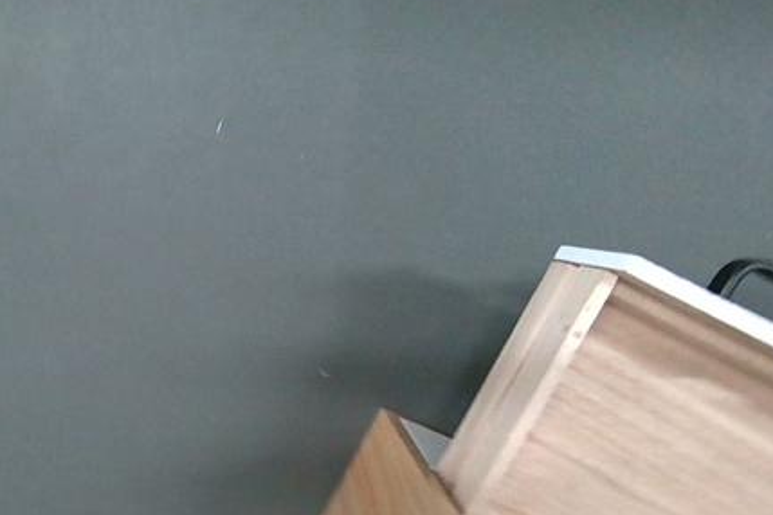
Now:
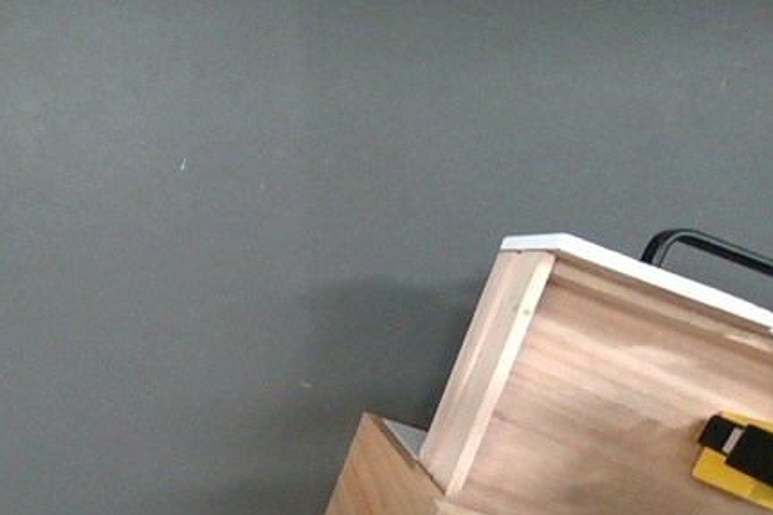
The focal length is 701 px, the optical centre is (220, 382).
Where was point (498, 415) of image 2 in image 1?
[529, 436]
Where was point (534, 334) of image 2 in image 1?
[579, 354]
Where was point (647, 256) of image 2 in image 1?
[716, 285]
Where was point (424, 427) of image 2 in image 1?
[443, 432]
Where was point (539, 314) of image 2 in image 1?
[589, 335]
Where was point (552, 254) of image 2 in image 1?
[615, 275]
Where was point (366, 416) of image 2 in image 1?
[383, 414]
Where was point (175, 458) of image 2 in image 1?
[179, 434]
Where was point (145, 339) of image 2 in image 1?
[160, 308]
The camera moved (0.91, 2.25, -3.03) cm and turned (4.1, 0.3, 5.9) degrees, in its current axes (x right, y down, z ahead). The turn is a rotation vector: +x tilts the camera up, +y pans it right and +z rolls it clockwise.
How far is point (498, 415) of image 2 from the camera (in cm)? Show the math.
Same point in image 1: (529, 436)
Lens distortion: small
With the camera's turn undone = (529, 436) rotated by (-4.1, -0.3, -5.9) degrees = (533, 454)
Shift in y = 454 − 415 = 39 px
Pixels from centre = 454 − 382 = 72 px
Depth = (focal length × move down − pixels from centre × move ahead) / shift = (701 × 2.25 − 72 × (-3.03)) / 39 = (1577.25 − (-218.16)) / 39 = 1795.41 / 39 = 46.0 cm
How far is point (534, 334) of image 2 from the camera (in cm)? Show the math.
Same point in image 1: (579, 354)
Lens distortion: small
With the camera's turn undone = (579, 354) rotated by (-4.1, -0.3, -5.9) degrees = (571, 368)
Shift in x = 571 − 534 = 37 px
Pixels from centre = 571 − 220 = 351 px
Depth = (focal length × move right − pixels from centre × move ahead) / shift = (701 × 0.91 − 351 × (-3.03)) / 37 = (637.91 − (-1063.53)) / 37 = 1701.44 / 37 = 46.0 cm
